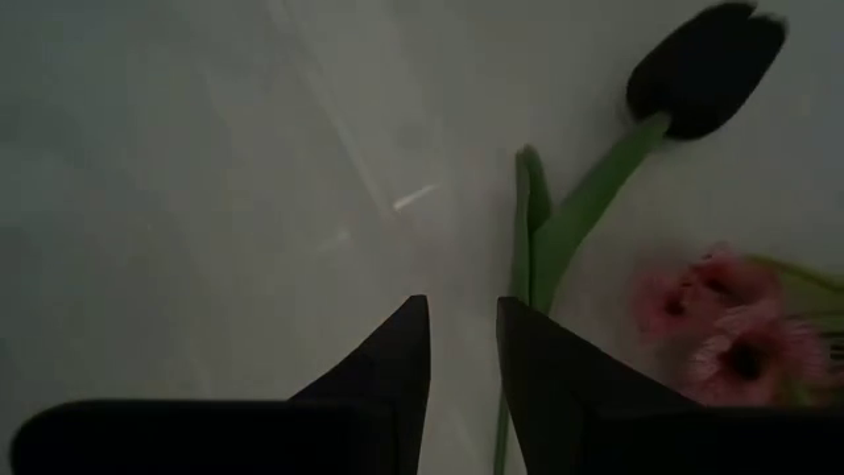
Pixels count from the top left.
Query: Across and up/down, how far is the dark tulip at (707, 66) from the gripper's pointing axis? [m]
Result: To line the gripper up with the dark tulip at (707, 66) in its own frame, it should move 0.081 m to the right and 0.060 m up.
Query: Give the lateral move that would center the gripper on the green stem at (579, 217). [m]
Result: Centering the tool tip on the green stem at (579, 217) calls for a sideways translation of 0.047 m to the right.
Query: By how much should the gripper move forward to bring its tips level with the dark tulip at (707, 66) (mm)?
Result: The along-axis distance from the fingertips to the dark tulip at (707, 66) works out to 52 mm.
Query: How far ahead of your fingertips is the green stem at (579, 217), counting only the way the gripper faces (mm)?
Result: The approach-axis offset between the TCP and the green stem at (579, 217) is 55 mm.
